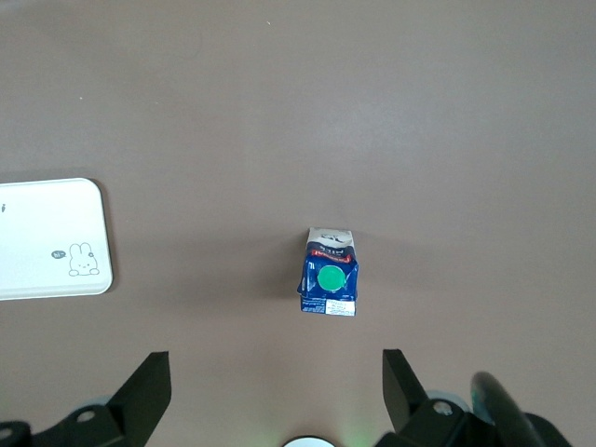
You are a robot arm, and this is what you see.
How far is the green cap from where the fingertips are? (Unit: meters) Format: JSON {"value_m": 0.297}
